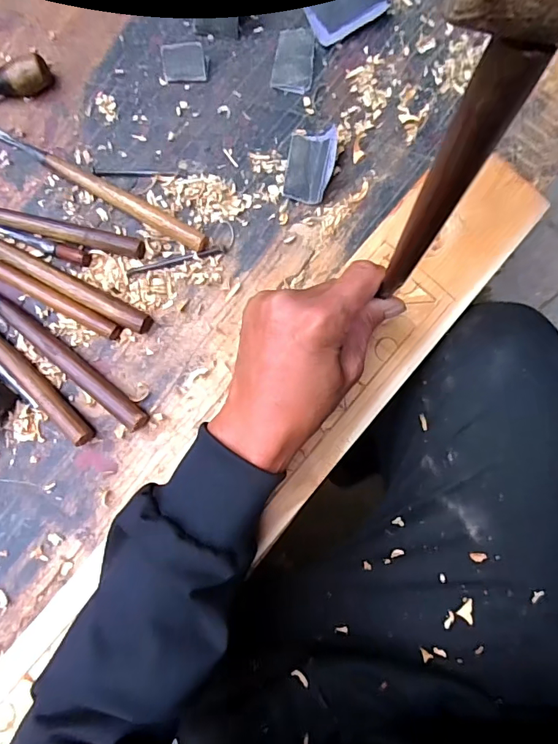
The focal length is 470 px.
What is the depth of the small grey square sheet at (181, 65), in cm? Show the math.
Opposite edges: (161, 62), (207, 62)
Physical span ≈ 4.1 cm
Span in pixels = 207 − 161 = 46 px
Depth = focal length × physical span ÷ span in pixels = 470 × 4.1 ÷ 46 = 41.9 cm
